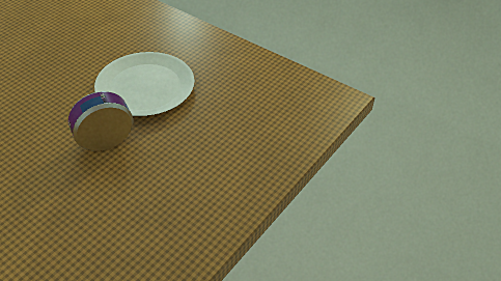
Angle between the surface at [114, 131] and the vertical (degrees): 0
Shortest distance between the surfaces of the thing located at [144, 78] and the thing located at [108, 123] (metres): 0.021
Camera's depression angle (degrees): 46
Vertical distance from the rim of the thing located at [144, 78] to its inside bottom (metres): 0.009
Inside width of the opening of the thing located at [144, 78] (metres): 0.151
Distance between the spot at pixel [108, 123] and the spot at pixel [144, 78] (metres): 0.166
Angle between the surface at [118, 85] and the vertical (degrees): 90
